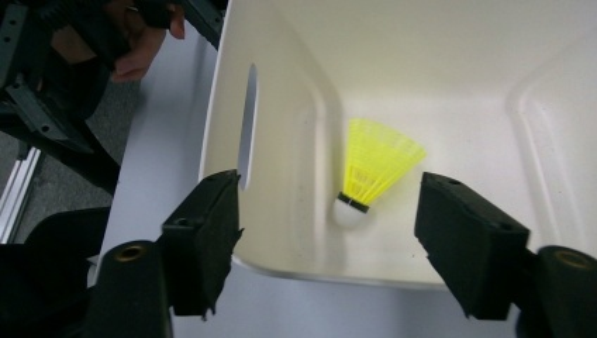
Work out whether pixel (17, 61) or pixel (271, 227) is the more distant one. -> Pixel (271, 227) is the farther one.
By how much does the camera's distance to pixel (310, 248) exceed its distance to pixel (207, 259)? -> Around 18.0 cm, I think.
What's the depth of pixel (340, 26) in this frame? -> Roughly 23.2 cm.
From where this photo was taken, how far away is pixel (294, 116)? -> Pixel (294, 116) sits about 27.9 cm away.
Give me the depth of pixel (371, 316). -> The depth is 23.2 cm.
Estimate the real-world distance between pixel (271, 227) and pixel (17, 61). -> Roughly 17.1 cm in a straight line.
